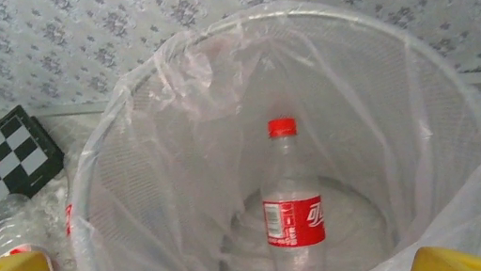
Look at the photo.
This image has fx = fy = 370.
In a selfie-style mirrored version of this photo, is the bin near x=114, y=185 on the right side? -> Yes
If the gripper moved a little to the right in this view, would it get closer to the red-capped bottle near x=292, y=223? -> Yes
